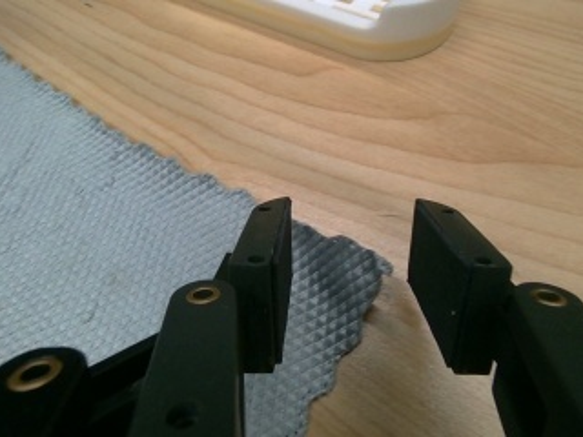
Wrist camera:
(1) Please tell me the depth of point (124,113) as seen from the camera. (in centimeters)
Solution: roughly 16.6 cm
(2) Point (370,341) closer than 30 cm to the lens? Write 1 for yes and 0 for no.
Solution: 1
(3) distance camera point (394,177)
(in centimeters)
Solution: roughly 13.6 cm
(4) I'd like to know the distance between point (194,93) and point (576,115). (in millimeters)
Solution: roughly 152 mm
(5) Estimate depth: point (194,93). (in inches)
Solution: roughly 6.6 in
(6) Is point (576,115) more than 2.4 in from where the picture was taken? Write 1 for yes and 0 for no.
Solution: 1
